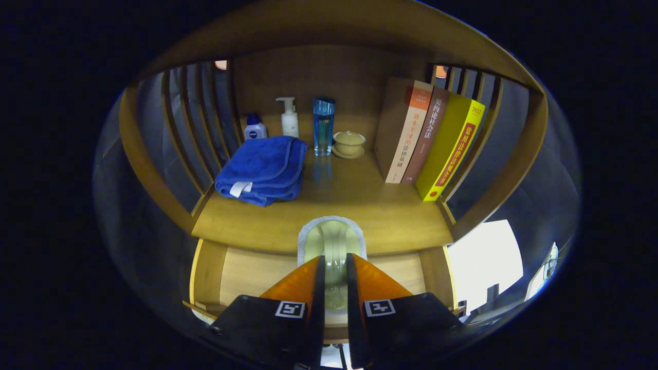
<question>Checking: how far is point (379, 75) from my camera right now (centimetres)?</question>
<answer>32.0 centimetres</answer>
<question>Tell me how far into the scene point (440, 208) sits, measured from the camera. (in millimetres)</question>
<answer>328 millimetres</answer>
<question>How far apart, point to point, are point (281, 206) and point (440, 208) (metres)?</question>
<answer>0.347 metres</answer>
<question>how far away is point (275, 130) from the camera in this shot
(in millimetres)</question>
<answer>453 millimetres</answer>
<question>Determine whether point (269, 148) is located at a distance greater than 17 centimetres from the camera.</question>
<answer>yes</answer>
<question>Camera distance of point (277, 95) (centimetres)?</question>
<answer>36.6 centimetres</answer>
